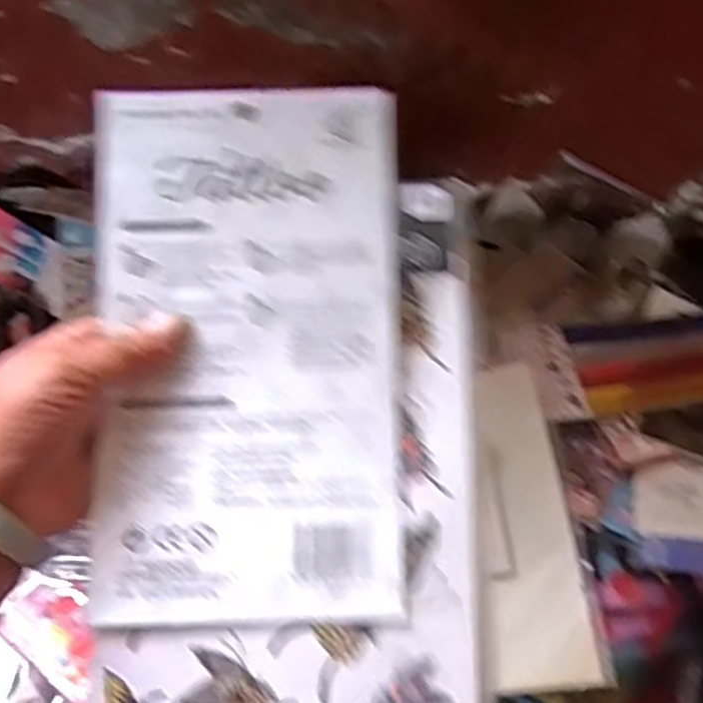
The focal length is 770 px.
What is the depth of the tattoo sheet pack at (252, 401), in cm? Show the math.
Edges: (249, 88), (246, 624)
True size ≈ 23.8 cm
Apparent size = √((249 - 246)² + (624 - 88)²) = 536 px
Distance from the camera = focal length · true size / apparent size = 770 · 23.8 / 536 = 34.2 cm
